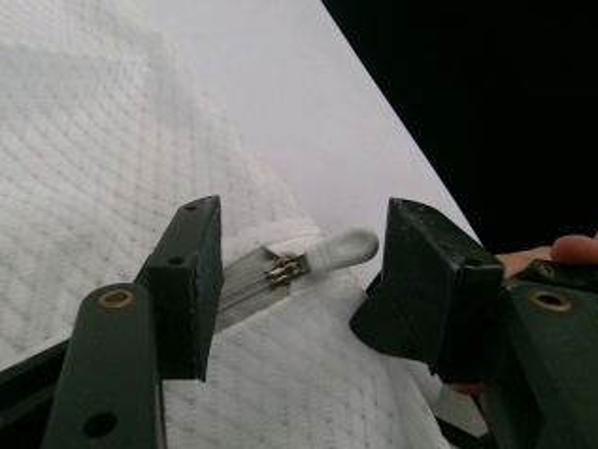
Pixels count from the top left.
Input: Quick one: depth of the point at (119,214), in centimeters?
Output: About 14.7 centimeters.
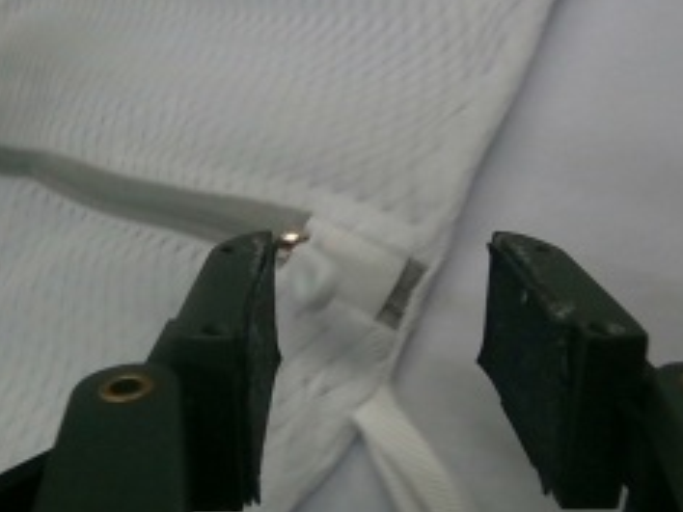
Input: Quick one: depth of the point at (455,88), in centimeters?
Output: About 18.3 centimeters.
